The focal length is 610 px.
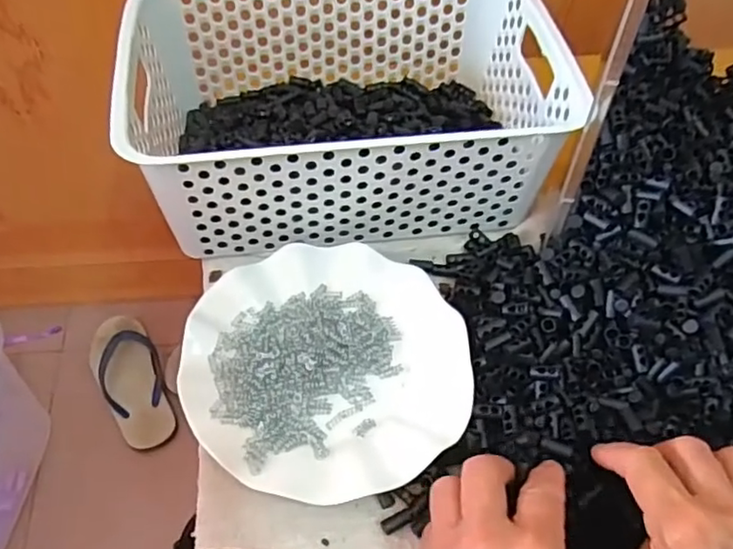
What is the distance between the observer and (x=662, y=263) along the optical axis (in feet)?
1.330

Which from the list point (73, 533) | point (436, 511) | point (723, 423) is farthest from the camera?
point (73, 533)

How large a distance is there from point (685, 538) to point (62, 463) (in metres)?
0.825

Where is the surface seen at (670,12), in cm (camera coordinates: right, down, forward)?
(21.4, -18.3, 45.7)

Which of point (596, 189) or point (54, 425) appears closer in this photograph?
point (596, 189)

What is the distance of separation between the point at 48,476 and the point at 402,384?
668mm

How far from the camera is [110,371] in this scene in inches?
35.43

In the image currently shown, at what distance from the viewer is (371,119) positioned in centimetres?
48.5

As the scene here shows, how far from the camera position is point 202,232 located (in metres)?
0.433

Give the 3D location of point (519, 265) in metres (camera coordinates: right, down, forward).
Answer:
(0.105, -0.006, 0.431)

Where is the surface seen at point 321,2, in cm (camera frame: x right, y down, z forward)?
(-3.7, -21.9, 51.4)

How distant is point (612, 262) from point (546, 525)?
19.0cm

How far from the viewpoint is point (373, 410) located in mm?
392

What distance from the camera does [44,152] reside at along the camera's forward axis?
764mm

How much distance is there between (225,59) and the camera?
0.533m

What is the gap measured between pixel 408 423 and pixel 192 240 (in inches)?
7.92

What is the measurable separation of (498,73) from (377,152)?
204mm

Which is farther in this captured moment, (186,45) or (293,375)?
(186,45)

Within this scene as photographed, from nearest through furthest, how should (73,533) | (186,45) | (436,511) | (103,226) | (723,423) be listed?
1. (436,511)
2. (723,423)
3. (186,45)
4. (73,533)
5. (103,226)

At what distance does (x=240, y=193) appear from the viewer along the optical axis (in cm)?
40.9

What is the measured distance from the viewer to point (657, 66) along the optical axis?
452 millimetres

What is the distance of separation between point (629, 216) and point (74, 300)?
876 mm
